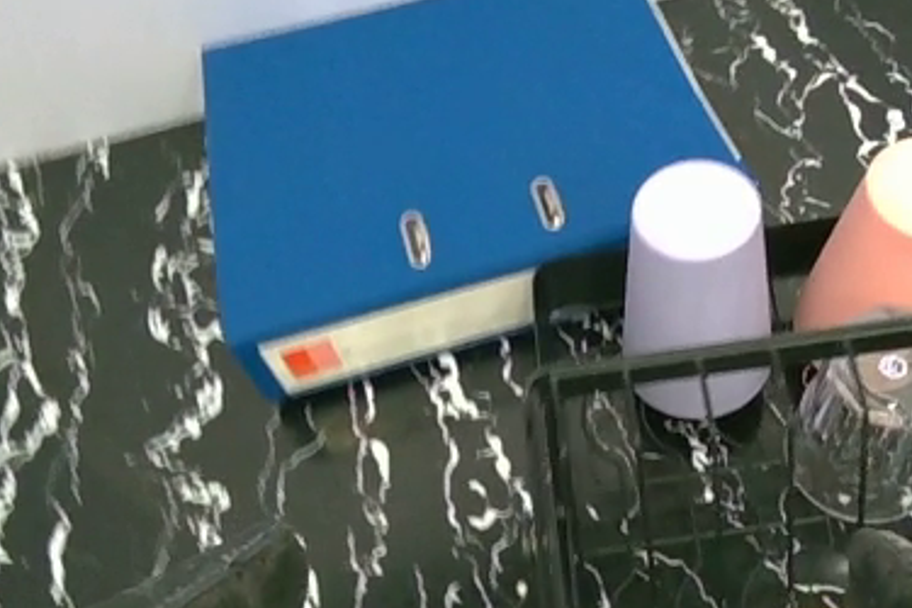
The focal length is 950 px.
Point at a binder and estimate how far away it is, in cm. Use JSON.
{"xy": [417, 152], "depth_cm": 58.9}
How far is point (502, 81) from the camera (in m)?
0.619
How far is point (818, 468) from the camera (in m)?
0.506
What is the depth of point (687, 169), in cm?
45.5
